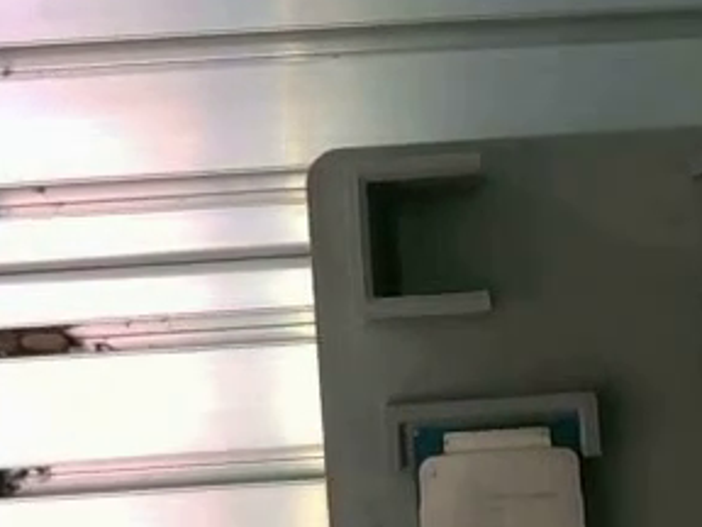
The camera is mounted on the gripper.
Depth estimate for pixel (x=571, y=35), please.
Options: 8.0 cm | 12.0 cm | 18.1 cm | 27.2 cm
27.2 cm
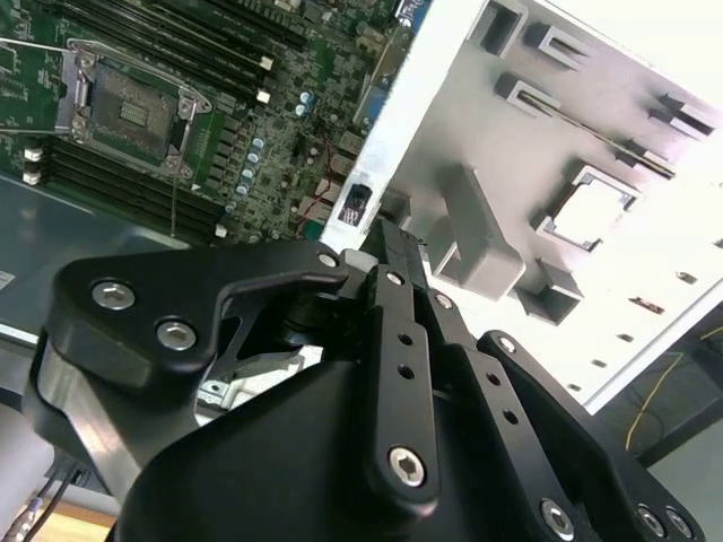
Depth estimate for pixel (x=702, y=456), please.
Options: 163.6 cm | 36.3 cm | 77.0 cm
163.6 cm
